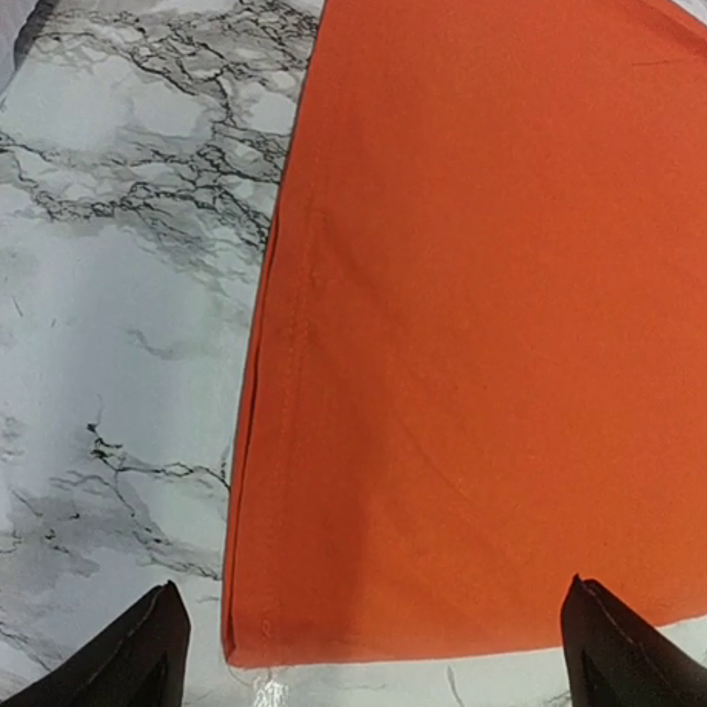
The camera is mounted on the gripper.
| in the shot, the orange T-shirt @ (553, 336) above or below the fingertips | above |
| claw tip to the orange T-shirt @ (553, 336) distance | 16.9 cm |
